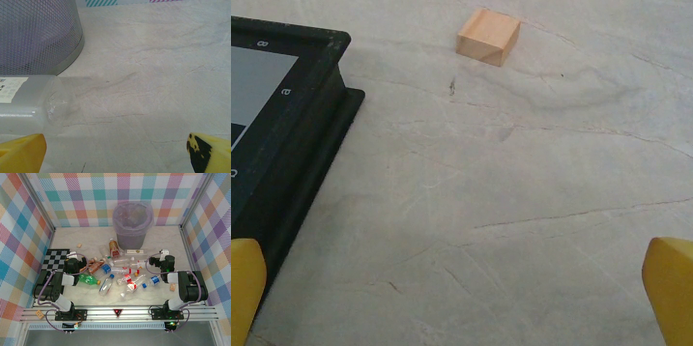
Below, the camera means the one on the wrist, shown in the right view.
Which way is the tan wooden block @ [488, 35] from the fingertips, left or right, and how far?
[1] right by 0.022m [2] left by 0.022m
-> 1
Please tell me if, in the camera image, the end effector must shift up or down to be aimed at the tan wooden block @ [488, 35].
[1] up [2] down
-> 1
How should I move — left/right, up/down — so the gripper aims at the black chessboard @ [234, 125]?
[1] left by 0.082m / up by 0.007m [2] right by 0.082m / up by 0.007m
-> 1
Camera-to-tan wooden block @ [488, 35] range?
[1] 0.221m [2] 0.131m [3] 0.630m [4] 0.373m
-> 1
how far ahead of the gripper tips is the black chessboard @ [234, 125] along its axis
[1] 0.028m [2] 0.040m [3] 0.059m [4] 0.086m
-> 3
